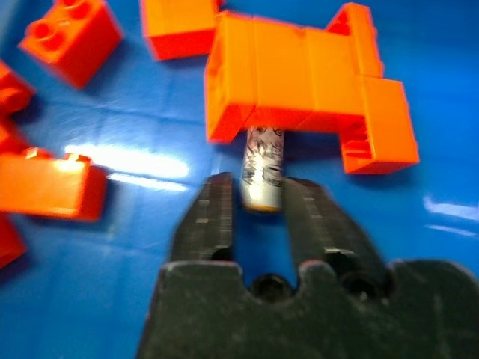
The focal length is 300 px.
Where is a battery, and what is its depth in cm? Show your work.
Position in the image: (263, 162)
Endpoints: (242, 168), (281, 170)
Apparent size = √((281 − 242)² + (170 − 168)²) = 39 px
Physical size ≈ 1.5 cm
Distance = focal length × physical size / apparent size = 300 × 1.5 / 39 = 11.5 cm
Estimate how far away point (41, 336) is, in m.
0.092
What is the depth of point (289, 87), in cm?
9.0
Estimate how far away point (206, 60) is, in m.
0.120
